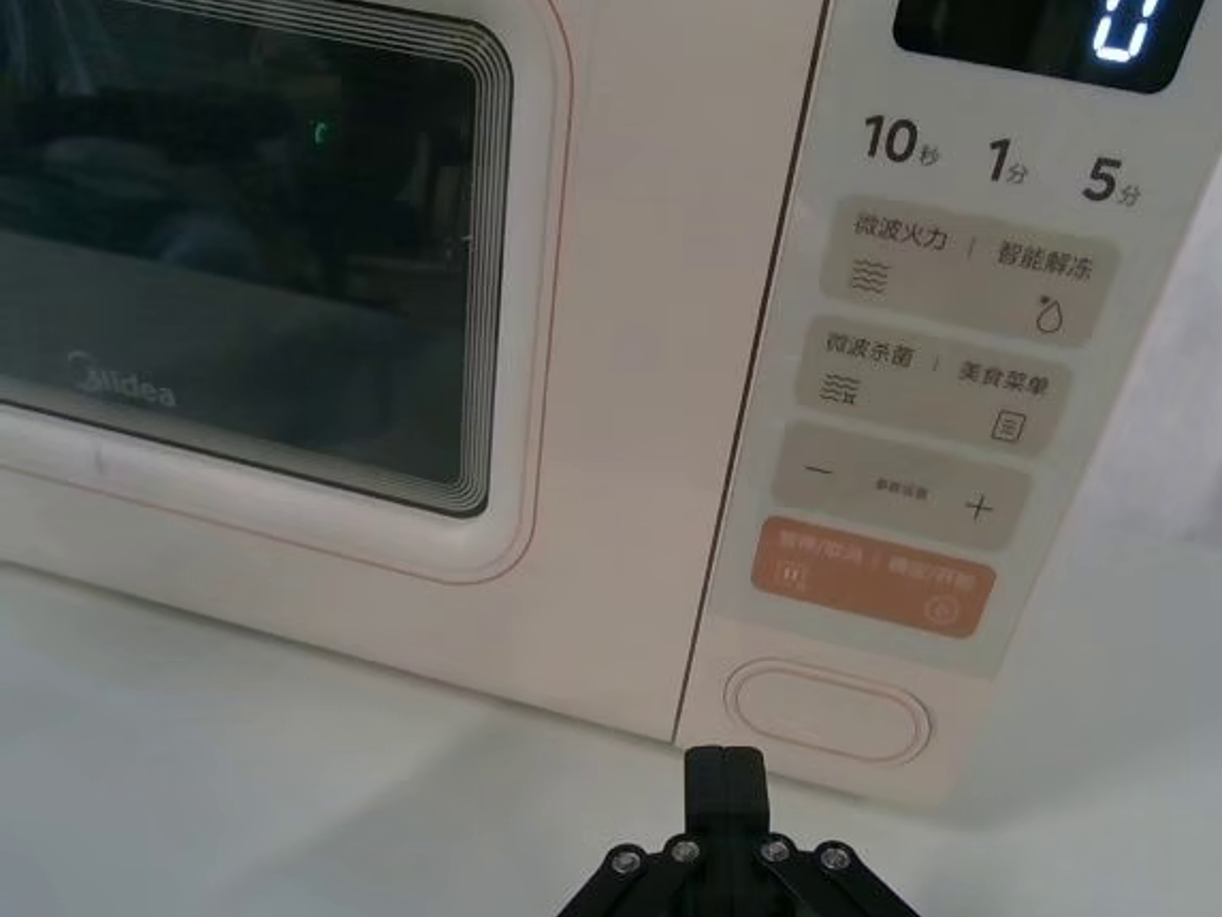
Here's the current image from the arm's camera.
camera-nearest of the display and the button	display
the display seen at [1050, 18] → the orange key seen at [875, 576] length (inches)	5
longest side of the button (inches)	2
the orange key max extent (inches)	2
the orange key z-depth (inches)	8
